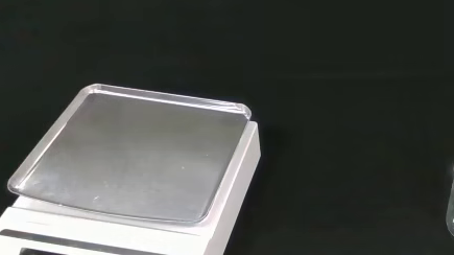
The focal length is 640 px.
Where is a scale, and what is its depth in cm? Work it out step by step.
Pixel: (106, 248)
Edge pixels: (12, 178), (224, 247)
Size in pixels = √((224 - 12)² + (247 - 178)²) = 223 px
True size ≈ 19.7 cm
Distance = focal length × true size / size in pixels = 640 × 19.7 / 223 = 56.5 cm
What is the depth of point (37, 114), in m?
0.755
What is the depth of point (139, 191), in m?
0.567
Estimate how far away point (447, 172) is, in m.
0.690
